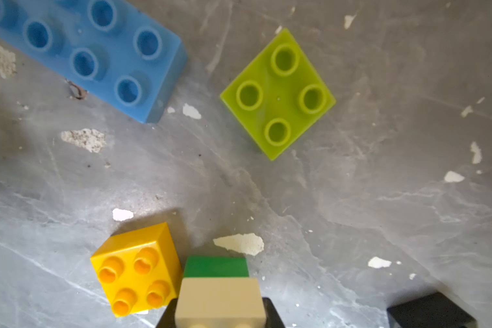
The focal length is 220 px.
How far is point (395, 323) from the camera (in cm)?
12.3
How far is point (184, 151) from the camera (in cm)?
10.7
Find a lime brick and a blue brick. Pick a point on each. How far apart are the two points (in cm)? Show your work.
Lime brick: at (277, 97), depth: about 8.1 cm
Blue brick: at (80, 31), depth: about 7.6 cm
Difference across the image: about 7.3 cm
Depth difference = 8.1 - 7.6 = 0.5 cm
Distance = sqrt(difference across the image^2 + depth difference^2) = sqrt(7.3^2 + 0.5^2) = 7.3 cm
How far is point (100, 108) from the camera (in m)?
0.101
